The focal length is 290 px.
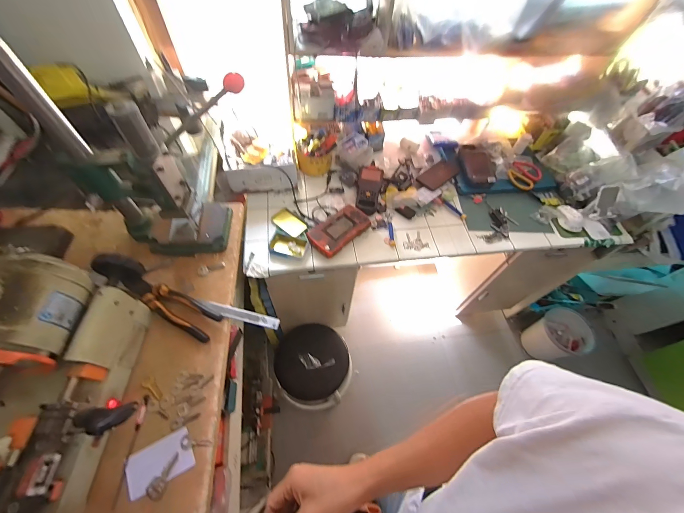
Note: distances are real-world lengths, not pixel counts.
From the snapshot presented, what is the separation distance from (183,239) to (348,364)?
820 millimetres

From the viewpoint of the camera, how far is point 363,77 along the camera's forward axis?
39.73 inches

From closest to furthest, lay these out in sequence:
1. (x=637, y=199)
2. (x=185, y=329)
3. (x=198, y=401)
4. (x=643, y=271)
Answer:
(x=198, y=401), (x=185, y=329), (x=637, y=199), (x=643, y=271)

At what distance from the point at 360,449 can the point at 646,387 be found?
1.312 meters

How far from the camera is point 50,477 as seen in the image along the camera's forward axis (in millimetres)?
335

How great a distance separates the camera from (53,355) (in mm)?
377

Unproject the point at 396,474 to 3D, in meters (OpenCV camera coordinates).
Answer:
(0.060, 0.242, 0.322)

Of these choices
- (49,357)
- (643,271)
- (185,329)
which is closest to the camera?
(49,357)

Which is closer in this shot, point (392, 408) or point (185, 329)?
point (185, 329)

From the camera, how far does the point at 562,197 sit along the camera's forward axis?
95.4 cm

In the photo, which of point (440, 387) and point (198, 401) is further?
point (440, 387)

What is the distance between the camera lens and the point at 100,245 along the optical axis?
1.940 ft

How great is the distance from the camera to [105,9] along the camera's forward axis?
69.3cm

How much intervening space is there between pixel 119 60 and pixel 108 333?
29.58 inches

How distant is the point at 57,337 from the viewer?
0.377 metres

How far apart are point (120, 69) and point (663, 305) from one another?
7.054 feet

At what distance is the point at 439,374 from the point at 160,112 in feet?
4.925

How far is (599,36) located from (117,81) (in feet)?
4.453

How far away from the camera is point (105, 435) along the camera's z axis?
41.8cm

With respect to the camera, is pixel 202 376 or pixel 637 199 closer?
pixel 202 376

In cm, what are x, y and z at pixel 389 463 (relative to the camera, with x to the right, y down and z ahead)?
(5.4, 23.4, 32.8)

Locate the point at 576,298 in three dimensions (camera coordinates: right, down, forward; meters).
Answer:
(1.088, 0.197, 1.346)

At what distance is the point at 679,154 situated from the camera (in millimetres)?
747
